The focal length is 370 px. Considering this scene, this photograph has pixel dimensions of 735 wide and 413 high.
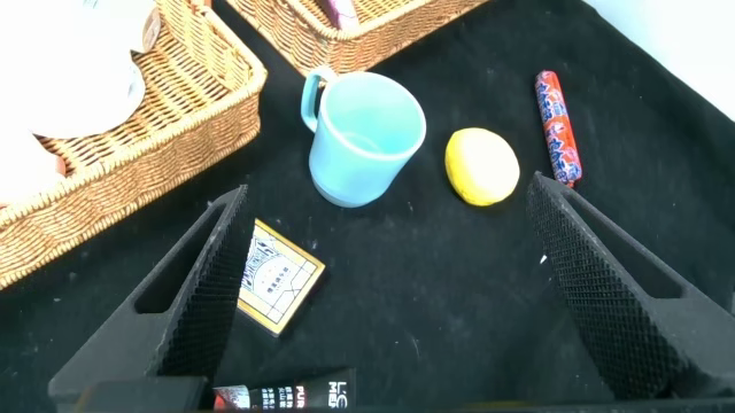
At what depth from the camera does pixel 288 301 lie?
0.876 feet

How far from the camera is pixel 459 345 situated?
301mm

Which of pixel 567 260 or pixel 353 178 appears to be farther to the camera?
pixel 353 178

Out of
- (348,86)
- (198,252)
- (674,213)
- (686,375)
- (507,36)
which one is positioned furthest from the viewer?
(507,36)

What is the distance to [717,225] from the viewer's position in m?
0.456

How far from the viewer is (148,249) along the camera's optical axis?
27.4 cm

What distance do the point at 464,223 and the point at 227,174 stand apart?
0.223 m

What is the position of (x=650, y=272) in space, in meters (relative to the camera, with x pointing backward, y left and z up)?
(-0.082, -0.065, -0.015)

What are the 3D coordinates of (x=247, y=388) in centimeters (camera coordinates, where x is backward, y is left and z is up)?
(-22.6, 7.0, -11.3)

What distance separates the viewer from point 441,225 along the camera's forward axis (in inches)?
13.83

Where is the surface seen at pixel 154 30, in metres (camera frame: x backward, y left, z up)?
(-0.335, 0.188, 0.160)

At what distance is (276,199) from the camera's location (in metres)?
0.320

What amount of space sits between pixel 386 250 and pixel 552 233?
0.734 ft

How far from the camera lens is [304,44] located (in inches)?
14.35

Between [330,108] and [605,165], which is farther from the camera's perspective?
[605,165]

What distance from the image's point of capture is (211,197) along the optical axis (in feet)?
1.000

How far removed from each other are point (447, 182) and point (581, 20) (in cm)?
44.6

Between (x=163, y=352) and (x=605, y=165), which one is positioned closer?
(x=163, y=352)

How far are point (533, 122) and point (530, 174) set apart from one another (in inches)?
3.27

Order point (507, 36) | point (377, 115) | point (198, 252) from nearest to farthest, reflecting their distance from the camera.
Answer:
point (198, 252) → point (377, 115) → point (507, 36)

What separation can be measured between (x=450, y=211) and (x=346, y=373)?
7.02 inches

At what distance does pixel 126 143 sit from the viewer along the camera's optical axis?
11.78 inches

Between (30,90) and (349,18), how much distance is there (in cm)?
28.8
